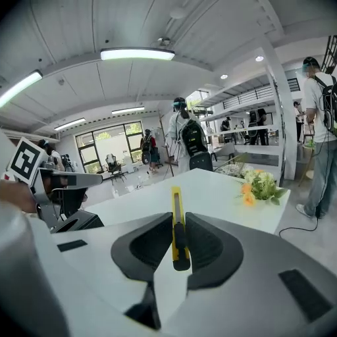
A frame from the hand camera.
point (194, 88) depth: 2.69 m
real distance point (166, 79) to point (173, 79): 0.22 m
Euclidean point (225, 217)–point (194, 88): 3.79 m
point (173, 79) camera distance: 2.36 m
